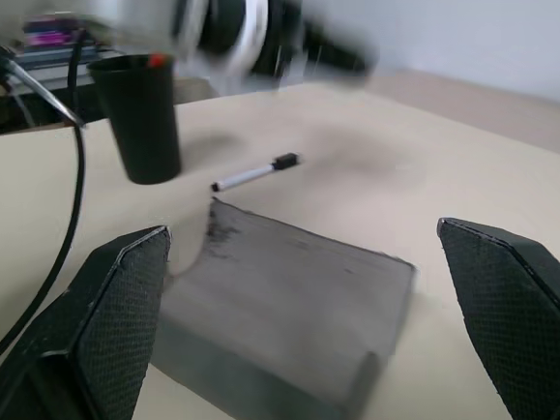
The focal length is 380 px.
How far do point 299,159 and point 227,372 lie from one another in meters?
0.28

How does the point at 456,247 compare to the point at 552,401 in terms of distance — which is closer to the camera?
the point at 552,401

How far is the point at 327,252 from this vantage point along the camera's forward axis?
228 mm

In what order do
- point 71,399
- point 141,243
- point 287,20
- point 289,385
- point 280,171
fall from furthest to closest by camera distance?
point 280,171 > point 287,20 > point 289,385 > point 141,243 > point 71,399

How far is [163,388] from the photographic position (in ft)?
0.63

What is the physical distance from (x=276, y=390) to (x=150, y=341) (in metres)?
0.11

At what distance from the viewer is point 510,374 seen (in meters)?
0.07

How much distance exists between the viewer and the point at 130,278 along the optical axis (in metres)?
0.07

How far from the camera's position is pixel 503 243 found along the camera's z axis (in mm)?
76

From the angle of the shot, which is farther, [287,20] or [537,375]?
[287,20]

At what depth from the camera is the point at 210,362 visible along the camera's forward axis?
190 mm

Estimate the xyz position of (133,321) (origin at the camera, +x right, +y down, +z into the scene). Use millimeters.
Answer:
(-29, 22, 74)

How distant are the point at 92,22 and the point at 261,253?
0.532 ft

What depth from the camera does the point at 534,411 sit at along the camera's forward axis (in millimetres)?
66

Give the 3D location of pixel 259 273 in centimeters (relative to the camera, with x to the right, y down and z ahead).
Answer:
(-1.3, 4.1, 24.8)

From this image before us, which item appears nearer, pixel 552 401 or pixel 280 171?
pixel 552 401

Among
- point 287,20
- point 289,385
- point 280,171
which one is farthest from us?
point 280,171

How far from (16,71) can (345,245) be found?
0.20 meters

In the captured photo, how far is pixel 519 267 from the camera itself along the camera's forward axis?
7.0cm

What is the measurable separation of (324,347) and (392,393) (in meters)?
0.04

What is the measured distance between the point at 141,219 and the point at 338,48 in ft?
0.69

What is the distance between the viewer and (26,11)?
0.18 metres

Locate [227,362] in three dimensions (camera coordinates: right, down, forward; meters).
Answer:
(-0.026, 0.076, 0.189)
